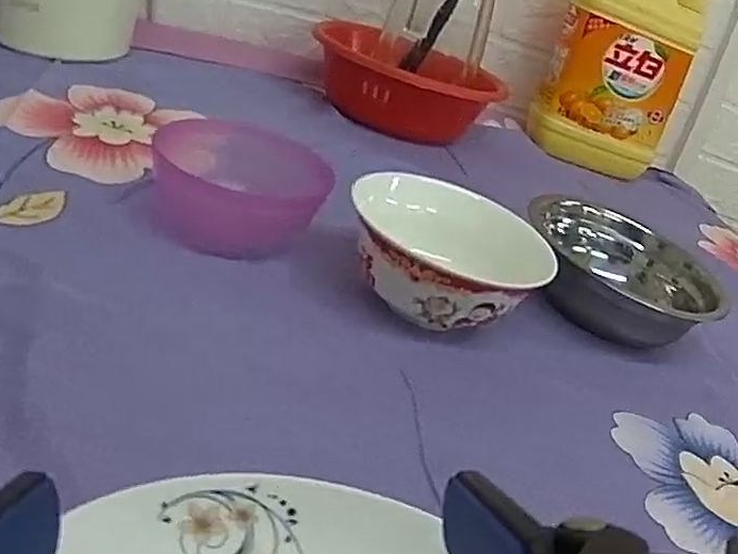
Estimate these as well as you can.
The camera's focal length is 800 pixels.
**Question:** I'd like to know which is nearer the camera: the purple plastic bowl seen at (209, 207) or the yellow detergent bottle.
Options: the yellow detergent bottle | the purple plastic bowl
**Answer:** the purple plastic bowl

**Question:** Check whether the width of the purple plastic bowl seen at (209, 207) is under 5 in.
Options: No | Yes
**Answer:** Yes

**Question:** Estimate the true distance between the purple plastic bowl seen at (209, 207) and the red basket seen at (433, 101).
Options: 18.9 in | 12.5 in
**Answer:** 12.5 in

